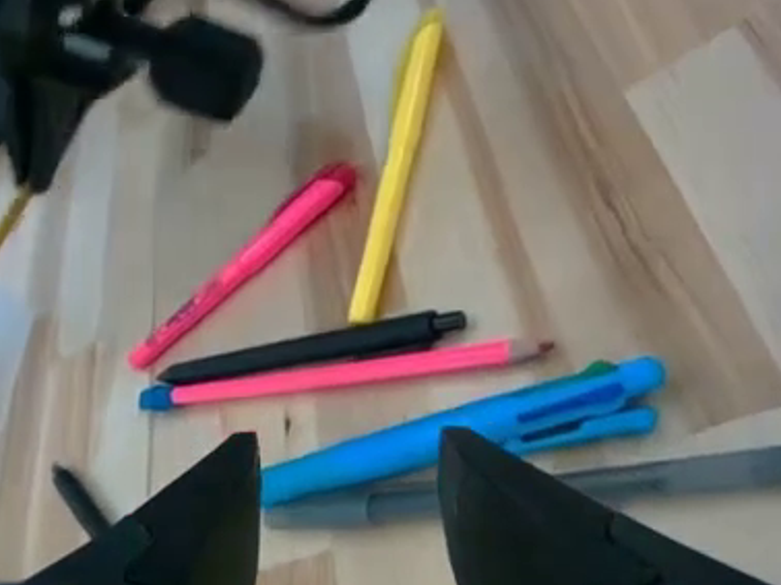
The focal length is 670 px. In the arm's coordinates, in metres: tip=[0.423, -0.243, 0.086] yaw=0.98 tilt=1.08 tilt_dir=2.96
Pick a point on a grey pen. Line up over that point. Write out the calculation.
Grey pen: at (773, 466)
Spot straight below the gripper: (544, 579)
Error right in the image ~ 0.056 m
Error up in the image ~ 0.013 m
Image right, in the arm's axes = (cos(yaw), sin(yaw)) = (cos(0.98), sin(0.98)) = (0.557, 0.830)
Image up, in the arm's axes = (-sin(yaw), cos(yaw)) = (-0.830, 0.557)
Move = error right * image right + error up * image up = 0.056 * (0.557, 0.830) + 0.013 * (-0.830, 0.557) = (0.020, 0.054) m
Goal = tip + move = (0.423, -0.243) + (0.020, 0.054) = (0.443, -0.189) m
Length of the move = sqrt(0.020**2 + 0.054**2) = 0.058 m
Lined up to begin with (within 0.02 m)? 0.058 >= 0.02, so no
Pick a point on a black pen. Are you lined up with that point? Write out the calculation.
Black pen: at (410, 331)
Spot straight below the gripper: (544, 579)
Error right in the image ~ -0.023 m
Error up in the image ~ 0.080 m
Image right, in the arm's axes = (cos(yaw), sin(yaw)) = (cos(0.98), sin(0.98)) = (0.557, 0.830)
Image up, in the arm's axes = (-sin(yaw), cos(yaw)) = (-0.830, 0.557)
Move = error right * image right + error up * image up = -0.023 * (0.557, 0.830) + 0.080 * (-0.830, 0.557) = (-0.079, 0.025) m
Goal = tip + move = (0.423, -0.243) + (-0.079, 0.025) = (0.344, -0.218) m
Length of the move = sqrt((-0.079)**2 + 0.025**2) = 0.083 m
Lined up (within 0.02 m)? 0.083 >= 0.02, so no
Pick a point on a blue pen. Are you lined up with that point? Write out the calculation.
Blue pen: at (517, 414)
Spot straight below the gripper: (544, 579)
Error right in the image ~ 0.006 m, ignoring height (the point only appears left of the landing spot because of the viewpoint)
Error up in the image ~ 0.039 m
Image right, in the arm's axes = (cos(yaw), sin(yaw)) = (cos(0.98), sin(0.98)) = (0.557, 0.830)
Image up, in the arm's axes = (-sin(yaw), cos(yaw)) = (-0.830, 0.557)
Move = error right * image right + error up * image up = 0.006 * (0.557, 0.830) + 0.039 * (-0.830, 0.557) = (-0.029, 0.027) m
Goal = tip + move = (0.423, -0.243) + (-0.029, 0.027) = (0.394, -0.216) m
Length of the move = sqrt((-0.029)**2 + 0.027**2) = 0.040 m
Lined up (within 0.02 m)? 0.040 >= 0.02, so no
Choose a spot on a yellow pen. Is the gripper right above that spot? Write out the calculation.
Yellow pen: at (424, 42)
Spot straight below the gripper: (544, 579)
Error right in the image ~ 0.002 m
Error up in the image ~ 0.206 m
Image right, in the arm's axes = (cos(yaw), sin(yaw)) = (cos(0.98), sin(0.98)) = (0.557, 0.830)
Image up, in the arm's axes = (-sin(yaw), cos(yaw)) = (-0.830, 0.557)
Move = error right * image right + error up * image up = 0.002 * (0.557, 0.830) + 0.206 * (-0.830, 0.557) = (-0.170, 0.116) m
Goal = tip + move = (0.423, -0.243) + (-0.170, 0.116) = (0.253, -0.127) m
Length of the move = sqrt((-0.170)**2 + 0.116**2) = 0.206 m
Lined up (within 0.02 m)? 0.206 >= 0.02, so no
